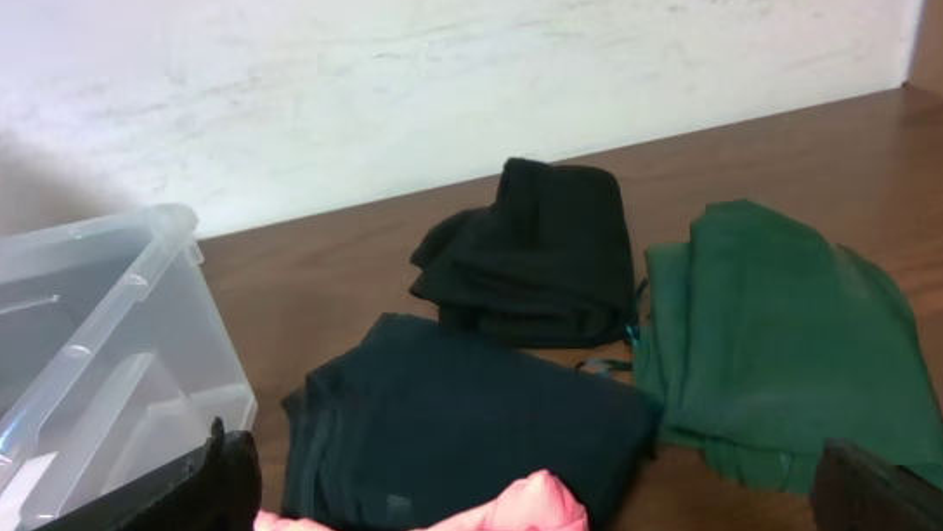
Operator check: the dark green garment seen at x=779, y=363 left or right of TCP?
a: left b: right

b

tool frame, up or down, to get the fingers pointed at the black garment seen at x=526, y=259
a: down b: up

a

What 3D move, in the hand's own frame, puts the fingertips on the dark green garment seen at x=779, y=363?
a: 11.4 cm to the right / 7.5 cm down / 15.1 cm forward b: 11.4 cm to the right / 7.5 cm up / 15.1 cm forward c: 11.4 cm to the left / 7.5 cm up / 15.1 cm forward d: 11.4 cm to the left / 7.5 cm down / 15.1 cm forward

a

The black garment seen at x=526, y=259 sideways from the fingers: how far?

0.7 cm to the left

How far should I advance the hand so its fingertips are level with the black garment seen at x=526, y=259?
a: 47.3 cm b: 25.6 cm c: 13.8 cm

b

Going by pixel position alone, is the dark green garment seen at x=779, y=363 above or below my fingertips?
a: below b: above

b

